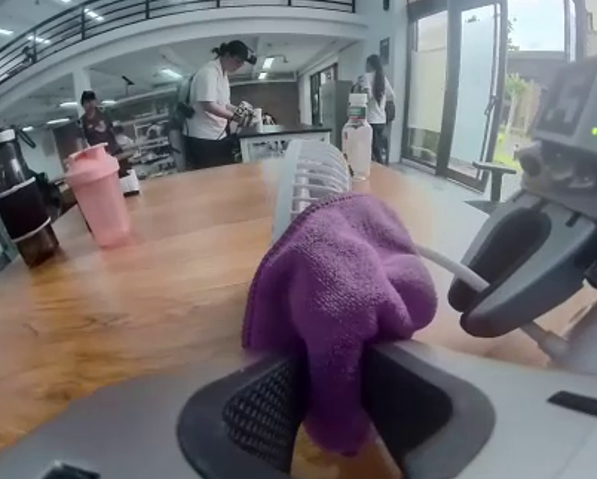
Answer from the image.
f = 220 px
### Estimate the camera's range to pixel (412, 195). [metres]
Pixel (412, 195) sits about 0.424 m away.

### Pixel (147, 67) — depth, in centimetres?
It's roughly 342.0 cm from the lens.

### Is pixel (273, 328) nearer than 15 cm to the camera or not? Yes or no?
yes

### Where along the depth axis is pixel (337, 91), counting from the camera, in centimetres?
Roughly 363.5 cm from the viewpoint.

